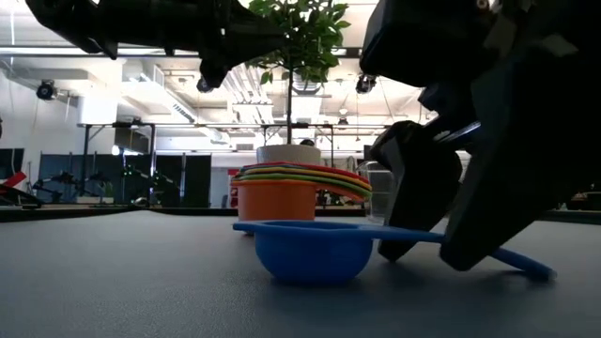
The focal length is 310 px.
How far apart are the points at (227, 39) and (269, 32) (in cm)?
5.4
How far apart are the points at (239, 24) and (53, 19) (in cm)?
20.7
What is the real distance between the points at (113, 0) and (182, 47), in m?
0.082
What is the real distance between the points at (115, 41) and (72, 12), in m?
0.048
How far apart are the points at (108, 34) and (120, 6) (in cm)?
3.6
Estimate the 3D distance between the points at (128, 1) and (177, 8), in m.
0.053
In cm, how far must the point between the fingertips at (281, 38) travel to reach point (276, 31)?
1.8
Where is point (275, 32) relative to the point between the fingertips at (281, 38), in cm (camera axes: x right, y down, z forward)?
-0.6, 0.1, -1.9
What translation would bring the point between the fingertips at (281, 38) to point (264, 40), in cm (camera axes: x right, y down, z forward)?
-2.3, 0.1, 0.7
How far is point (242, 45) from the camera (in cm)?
40.5
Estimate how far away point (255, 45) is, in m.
0.406
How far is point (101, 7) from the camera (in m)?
0.339
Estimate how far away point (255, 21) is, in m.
0.372
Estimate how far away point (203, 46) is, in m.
0.374
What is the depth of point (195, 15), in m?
0.355
